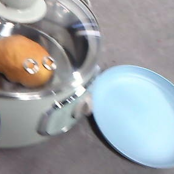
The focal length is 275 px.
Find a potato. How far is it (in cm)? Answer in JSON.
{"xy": [20, 60], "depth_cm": 36.7}
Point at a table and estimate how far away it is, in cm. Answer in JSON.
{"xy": [150, 7], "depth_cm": 75.8}
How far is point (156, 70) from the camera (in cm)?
59.4
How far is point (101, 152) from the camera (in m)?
0.430
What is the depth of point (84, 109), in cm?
36.8
